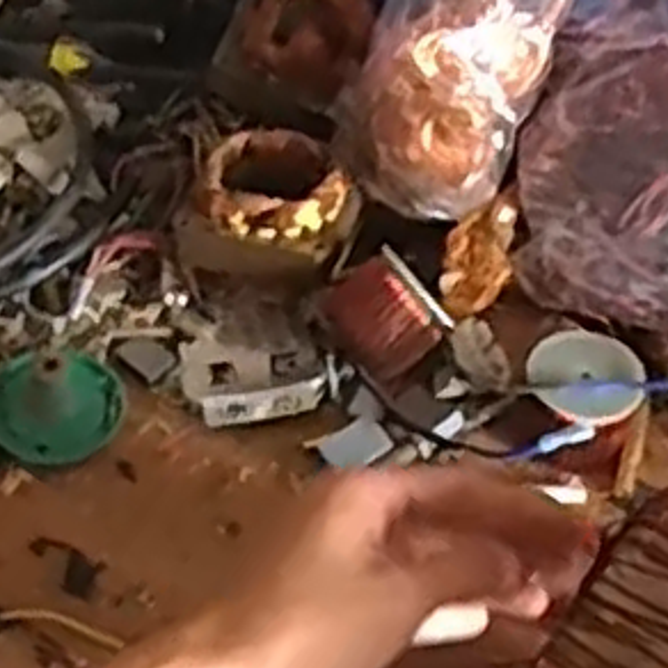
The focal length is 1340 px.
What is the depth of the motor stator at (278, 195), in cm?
68.6
